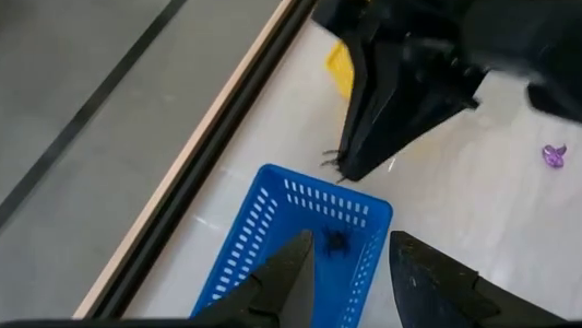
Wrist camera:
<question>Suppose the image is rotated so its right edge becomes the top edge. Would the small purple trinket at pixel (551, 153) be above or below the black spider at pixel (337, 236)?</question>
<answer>above</answer>
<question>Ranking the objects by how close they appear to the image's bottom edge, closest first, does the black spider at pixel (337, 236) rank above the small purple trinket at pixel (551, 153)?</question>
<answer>yes</answer>
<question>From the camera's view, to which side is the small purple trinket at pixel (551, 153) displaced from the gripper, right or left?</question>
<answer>right</answer>
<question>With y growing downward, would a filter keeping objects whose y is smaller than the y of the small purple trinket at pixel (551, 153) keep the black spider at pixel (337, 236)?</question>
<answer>no</answer>
